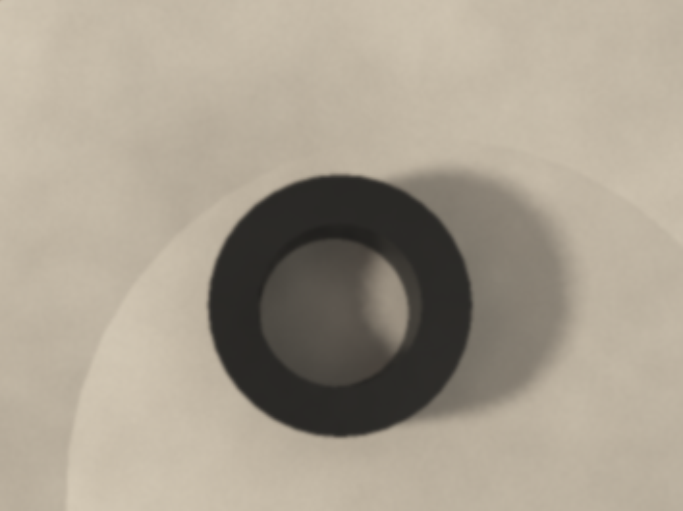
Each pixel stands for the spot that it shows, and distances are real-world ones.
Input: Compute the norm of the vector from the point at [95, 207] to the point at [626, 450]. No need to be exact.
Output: 12 cm
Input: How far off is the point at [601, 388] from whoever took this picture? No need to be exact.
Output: 20 cm
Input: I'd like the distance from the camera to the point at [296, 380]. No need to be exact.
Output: 18 cm
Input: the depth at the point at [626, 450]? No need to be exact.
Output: 20 cm
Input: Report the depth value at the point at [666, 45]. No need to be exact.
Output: 20 cm
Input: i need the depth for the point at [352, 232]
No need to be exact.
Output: 19 cm
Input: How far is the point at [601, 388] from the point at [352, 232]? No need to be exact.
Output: 6 cm
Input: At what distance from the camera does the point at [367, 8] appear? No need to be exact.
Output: 20 cm
